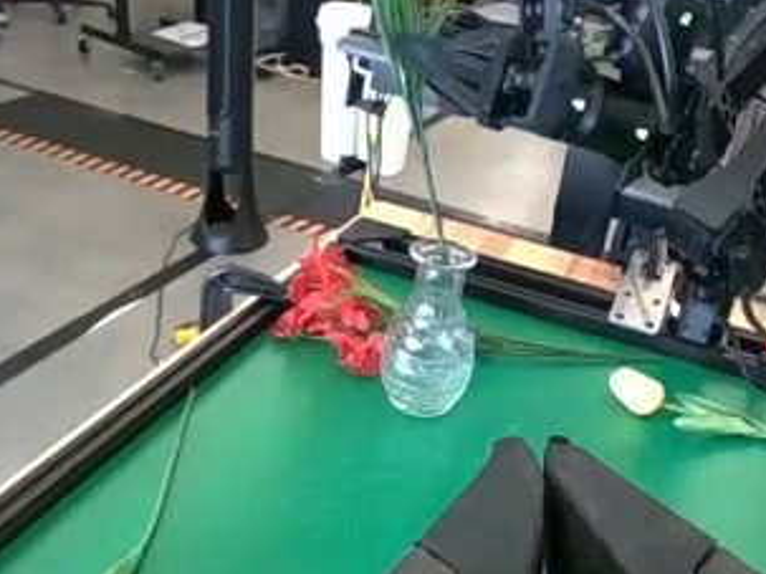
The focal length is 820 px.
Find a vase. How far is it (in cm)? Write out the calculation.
Position in the image: (428, 345)
Endpoints: (427, 418), (431, 241)
Size in pixels = √((431 - 427)² + (418 - 241)²) = 177 px
Real size ≈ 14.2 cm
Depth = focal length × real size / size in pixels = 820 × 14.2 / 177 = 65.8 cm
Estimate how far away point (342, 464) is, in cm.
59.3
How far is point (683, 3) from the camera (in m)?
0.57
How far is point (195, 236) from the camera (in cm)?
275.7
